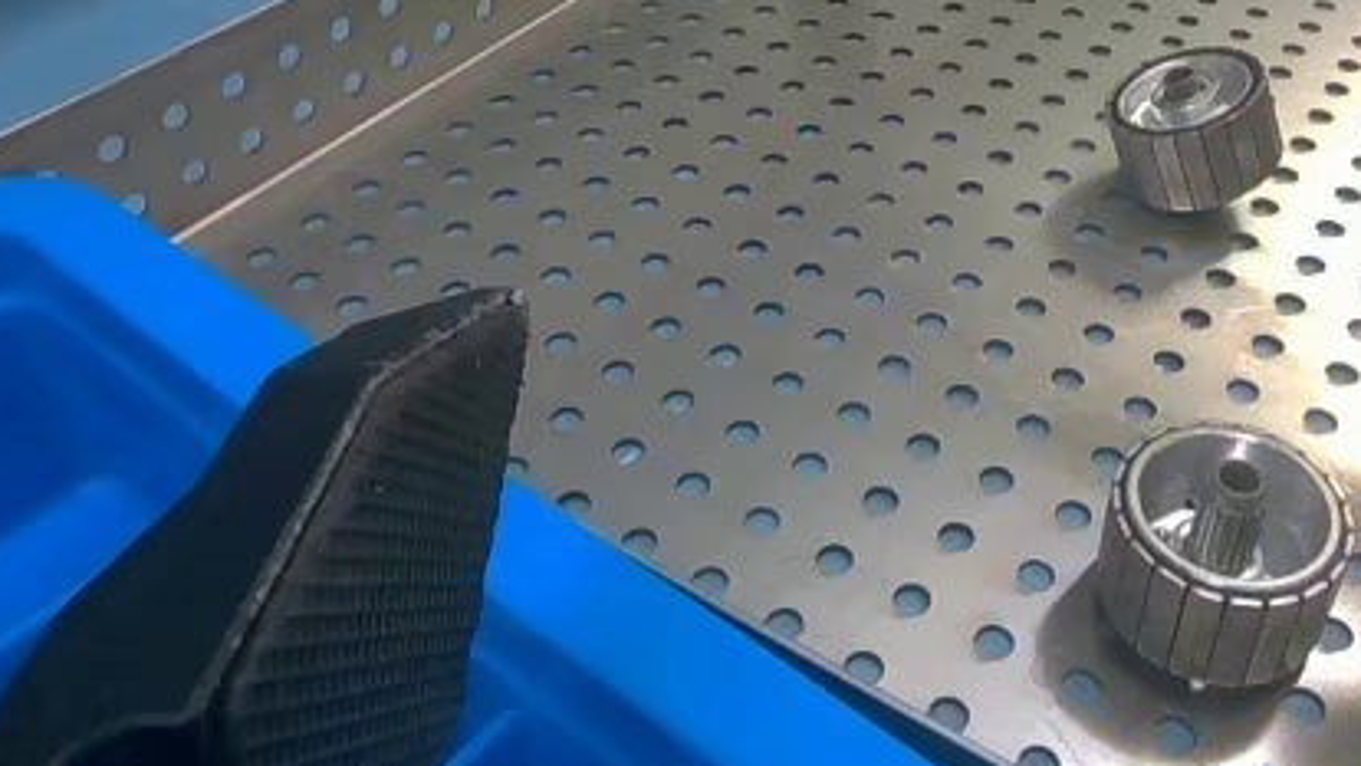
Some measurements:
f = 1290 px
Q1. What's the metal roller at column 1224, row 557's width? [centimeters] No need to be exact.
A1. 3 centimeters

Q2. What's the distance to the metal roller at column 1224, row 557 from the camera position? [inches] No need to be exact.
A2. 8 inches

